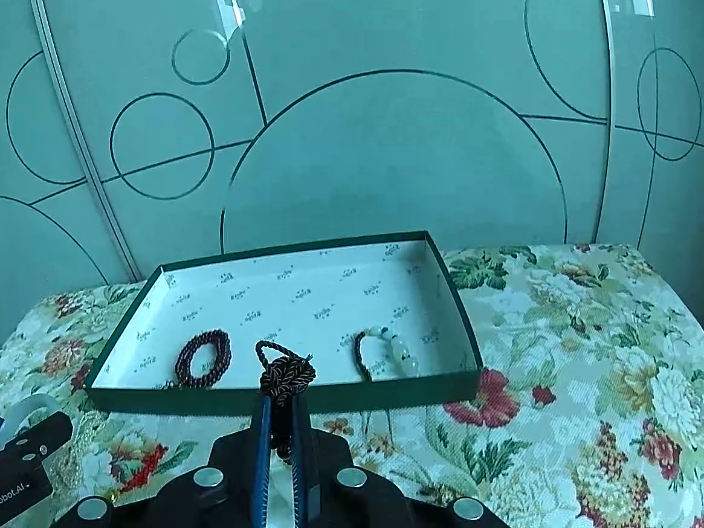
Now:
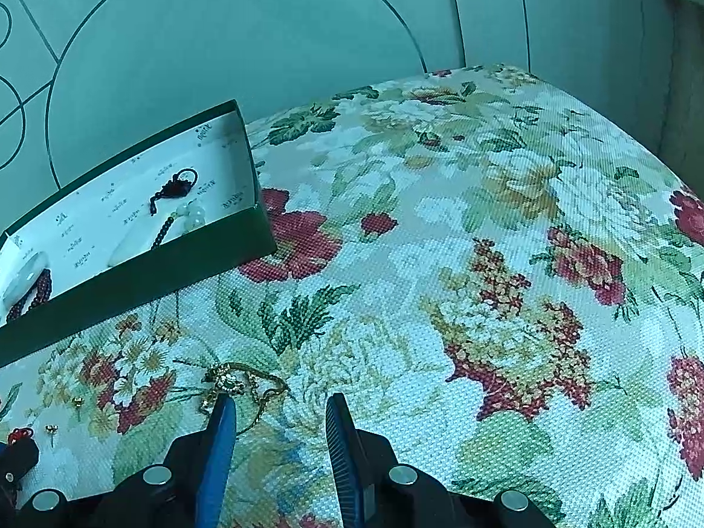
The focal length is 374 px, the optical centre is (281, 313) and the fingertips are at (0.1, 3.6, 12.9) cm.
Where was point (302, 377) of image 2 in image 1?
[493, 503]
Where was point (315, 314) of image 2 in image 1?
[502, 459]
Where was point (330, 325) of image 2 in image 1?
[512, 469]
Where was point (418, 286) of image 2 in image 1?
[566, 450]
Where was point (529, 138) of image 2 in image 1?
[643, 336]
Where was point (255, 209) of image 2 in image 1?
[476, 373]
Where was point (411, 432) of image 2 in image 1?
out of view
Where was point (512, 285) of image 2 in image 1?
[617, 459]
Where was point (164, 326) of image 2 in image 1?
[377, 439]
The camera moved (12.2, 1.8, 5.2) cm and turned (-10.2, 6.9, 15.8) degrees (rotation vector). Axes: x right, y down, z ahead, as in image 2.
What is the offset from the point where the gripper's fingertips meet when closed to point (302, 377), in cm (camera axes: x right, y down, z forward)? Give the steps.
In image 1: (493, 503)
Lens distortion: too large to triangulate
Estimated depth ≈ 16.2 cm
Right of the camera = (x - centre x) × depth / focal length = (302 - 281) × 16.2 / 374 = 0.9 cm
Down from the camera = (y - centre y) × depth / focal length = (377 - 313) × 16.2 / 374 = 2.8 cm
Offset = (right, down, depth) - fingertips = (0.9, 2.8, 16.2) - (0.1, 3.6, 12.9) = (0.8, -0.8, 3.3) cm
If I closed now, would that point be between the fingertips? no
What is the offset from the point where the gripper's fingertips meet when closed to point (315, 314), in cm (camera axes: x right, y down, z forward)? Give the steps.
In image 1: (502, 459)
Lens distortion: too large to triangulate
Estimated depth ≈ 18.1 cm
Right of the camera = (x - centre x) × depth / focal length = (315 - 281) × 18.1 / 374 = 1.6 cm
Down from the camera = (y - centre y) × depth / focal length = (314 - 313) × 18.1 / 374 = 0.0 cm
Offset = (right, down, depth) - fingertips = (1.6, 0.0, 18.1) - (0.1, 3.6, 12.9) = (1.5, -3.6, 5.2) cm
If I closed now, would that point be between the fingertips? no
